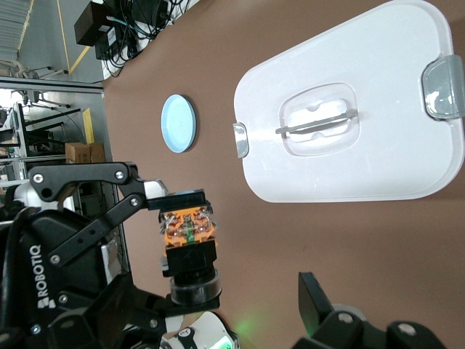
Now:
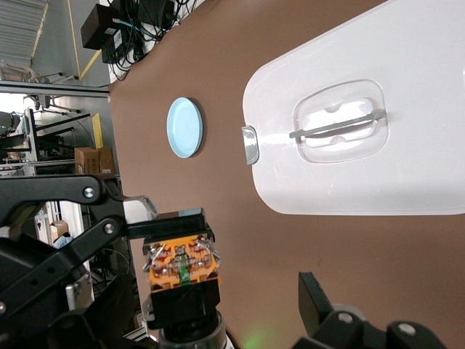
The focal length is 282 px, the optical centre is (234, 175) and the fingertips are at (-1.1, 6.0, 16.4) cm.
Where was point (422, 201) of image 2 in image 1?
[387, 187]
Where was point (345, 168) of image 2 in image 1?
[324, 160]
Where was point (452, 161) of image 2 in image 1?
[410, 154]
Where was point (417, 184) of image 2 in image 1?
[383, 173]
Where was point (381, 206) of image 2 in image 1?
[355, 193]
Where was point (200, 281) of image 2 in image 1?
[201, 241]
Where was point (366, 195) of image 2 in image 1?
[342, 183]
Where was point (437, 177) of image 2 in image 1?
[399, 167]
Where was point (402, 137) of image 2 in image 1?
[370, 133]
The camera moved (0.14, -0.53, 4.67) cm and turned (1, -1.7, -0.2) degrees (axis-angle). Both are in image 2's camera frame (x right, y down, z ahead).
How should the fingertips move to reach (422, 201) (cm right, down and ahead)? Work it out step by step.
In image 1: (387, 187)
Lens distortion: small
Without the rotation = (387, 187) rotated by (-1, 1.7, 0.2) degrees = (398, 193)
Shift in x = 398 - 422 = -24 px
Pixels from centre = 398 - 234 = 164 px
Depth = (focal length * move right - pixels from centre * move ahead) / shift = (282 * 0.14 - 164 * 4.67) / (-24) = (39.48 - 765.88) / (-24) = -726.4 / (-24) = 30.3 cm
Right of the camera: about 20.5 cm
Down from the camera: about 2.7 cm
From the fingertips = (right, down, depth) - fingertips = (20.5, 2.7, 30.3) - (-1.1, 6.0, 16.4) = (21.6, -3.3, 13.9) cm
Would closing now pinch that exact spot? no
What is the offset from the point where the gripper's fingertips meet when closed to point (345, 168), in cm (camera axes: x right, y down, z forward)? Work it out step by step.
In image 1: (324, 160)
Lens distortion: small
Without the rotation = (324, 160) rotated by (-1, 1.7, 0.2) degrees = (333, 165)
Shift in x = 333 - 345 = -12 px
Pixels from centre = 333 - 234 = 99 px
Depth = (focal length * move right - pixels from centre * move ahead) / shift = (282 * 0.14 - 99 * 4.67) / (-12) = (39.48 - 462.33) / (-12) = -422.85 / (-12) = 35.2 cm
Right of the camera = (x - centre x) * depth / focal length = (345 - 234) * 35.2 / 282 = 13.9 cm
Down from the camera = (y - centre y) * depth / focal length = (168 - 175) * 35.2 / 282 = -0.9 cm
From the fingertips = (right, down, depth) - fingertips = (13.9, -0.9, 35.2) - (-1.1, 6.0, 16.4) = (15.0, -6.9, 18.8) cm
Would closing now pinch that exact spot? no
